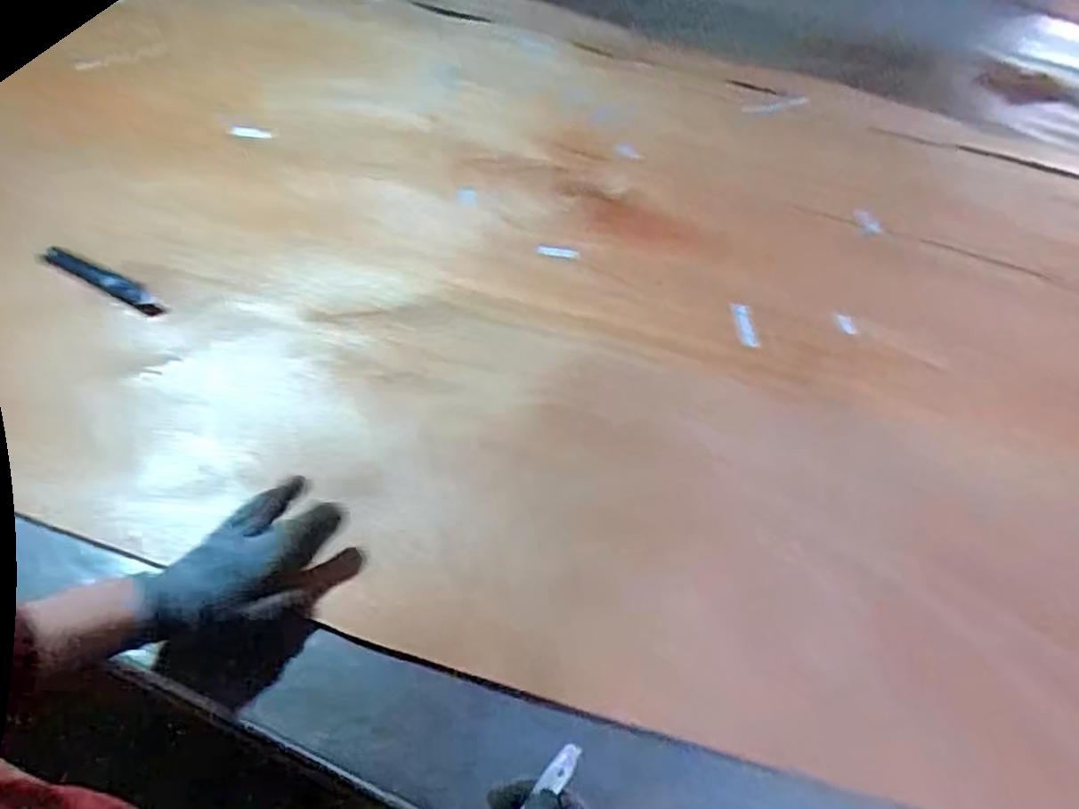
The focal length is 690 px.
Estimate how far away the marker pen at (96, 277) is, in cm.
70.6
